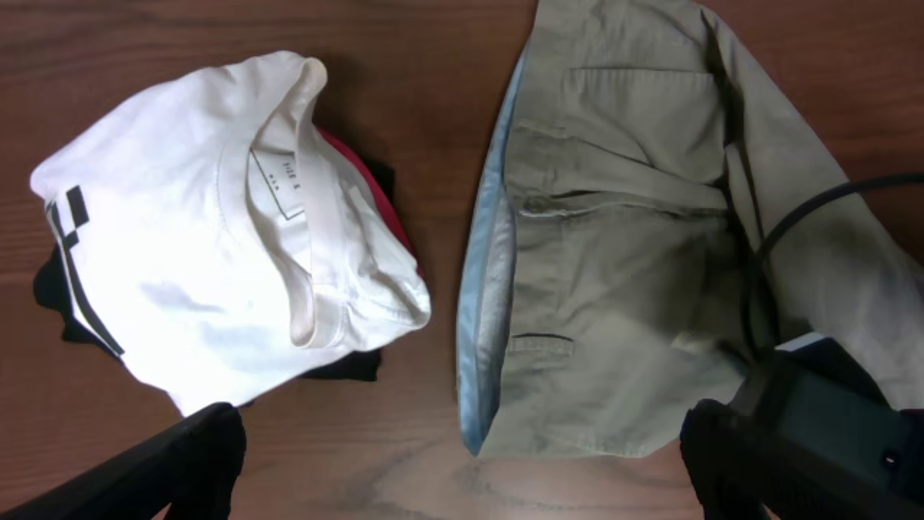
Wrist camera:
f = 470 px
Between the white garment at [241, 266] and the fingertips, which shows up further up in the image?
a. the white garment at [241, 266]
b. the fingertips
a.
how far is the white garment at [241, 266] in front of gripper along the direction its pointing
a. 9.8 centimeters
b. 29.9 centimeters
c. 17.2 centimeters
c.
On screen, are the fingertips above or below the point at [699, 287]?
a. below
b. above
a.
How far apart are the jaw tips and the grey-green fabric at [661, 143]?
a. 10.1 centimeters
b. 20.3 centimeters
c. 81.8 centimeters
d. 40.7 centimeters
d.
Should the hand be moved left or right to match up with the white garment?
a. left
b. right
a.
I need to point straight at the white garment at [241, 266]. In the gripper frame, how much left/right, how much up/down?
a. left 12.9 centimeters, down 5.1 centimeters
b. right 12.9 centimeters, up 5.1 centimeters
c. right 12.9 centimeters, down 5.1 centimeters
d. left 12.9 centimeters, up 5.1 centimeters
a.
